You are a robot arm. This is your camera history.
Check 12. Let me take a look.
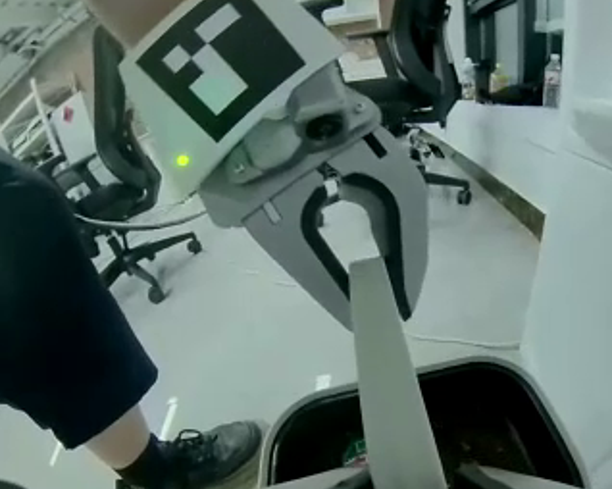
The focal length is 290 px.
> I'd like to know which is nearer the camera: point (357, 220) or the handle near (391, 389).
The handle near (391, 389).
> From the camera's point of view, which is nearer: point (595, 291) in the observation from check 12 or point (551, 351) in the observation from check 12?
Point (595, 291) in the observation from check 12.
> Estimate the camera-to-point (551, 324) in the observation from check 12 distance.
About 28.7 cm.
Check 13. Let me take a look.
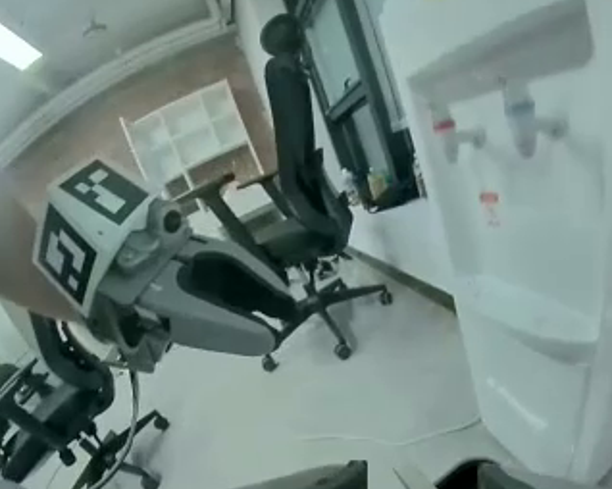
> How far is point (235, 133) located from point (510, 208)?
About 328.5 cm.
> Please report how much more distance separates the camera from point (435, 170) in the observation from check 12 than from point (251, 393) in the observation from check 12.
About 104.2 cm.
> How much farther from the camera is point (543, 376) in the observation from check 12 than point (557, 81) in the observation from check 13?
12.8 cm.
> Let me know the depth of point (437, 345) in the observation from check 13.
About 90.5 cm.
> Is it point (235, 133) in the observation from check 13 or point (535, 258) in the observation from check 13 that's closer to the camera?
Point (535, 258) in the observation from check 13.
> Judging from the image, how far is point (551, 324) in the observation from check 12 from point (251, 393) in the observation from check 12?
About 58.4 cm.
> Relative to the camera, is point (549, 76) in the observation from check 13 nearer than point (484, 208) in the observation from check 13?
Yes.
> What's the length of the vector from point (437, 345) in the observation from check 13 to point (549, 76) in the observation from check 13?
About 92.5 cm.
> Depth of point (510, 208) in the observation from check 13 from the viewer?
About 28.2 cm.
